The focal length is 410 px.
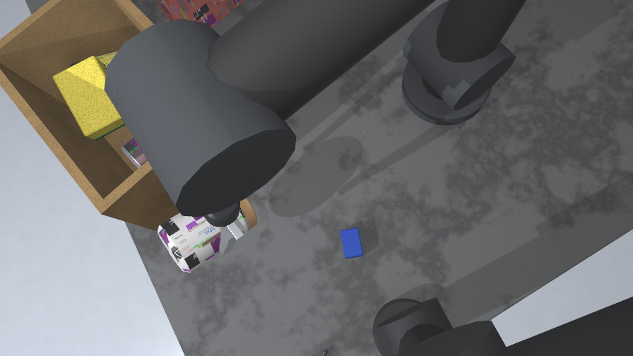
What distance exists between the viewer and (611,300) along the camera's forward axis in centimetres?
140.6

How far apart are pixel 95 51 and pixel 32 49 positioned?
0.093m

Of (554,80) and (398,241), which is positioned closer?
(398,241)

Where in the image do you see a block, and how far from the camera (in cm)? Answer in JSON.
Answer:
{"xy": [351, 243], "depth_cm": 64.0}

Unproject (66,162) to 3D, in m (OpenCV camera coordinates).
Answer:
(-0.304, -0.018, 0.503)

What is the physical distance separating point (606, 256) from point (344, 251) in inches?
49.99

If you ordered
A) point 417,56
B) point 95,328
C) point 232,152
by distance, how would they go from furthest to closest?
point 95,328
point 417,56
point 232,152

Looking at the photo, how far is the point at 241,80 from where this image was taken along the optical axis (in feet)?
0.994

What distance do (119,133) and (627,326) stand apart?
0.761m

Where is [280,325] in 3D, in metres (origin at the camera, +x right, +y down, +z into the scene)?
(-0.055, 0.227, 0.640)

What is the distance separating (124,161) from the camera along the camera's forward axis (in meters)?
0.735

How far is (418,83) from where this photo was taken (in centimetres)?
68.6

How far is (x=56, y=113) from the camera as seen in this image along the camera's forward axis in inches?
23.93

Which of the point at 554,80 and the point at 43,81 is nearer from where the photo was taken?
the point at 43,81

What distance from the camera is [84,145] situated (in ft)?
1.970

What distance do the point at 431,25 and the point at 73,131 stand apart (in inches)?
21.25

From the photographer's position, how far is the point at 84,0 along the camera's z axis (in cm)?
59.3

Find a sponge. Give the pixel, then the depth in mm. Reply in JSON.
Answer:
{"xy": [89, 97], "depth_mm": 580}

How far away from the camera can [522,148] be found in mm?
676
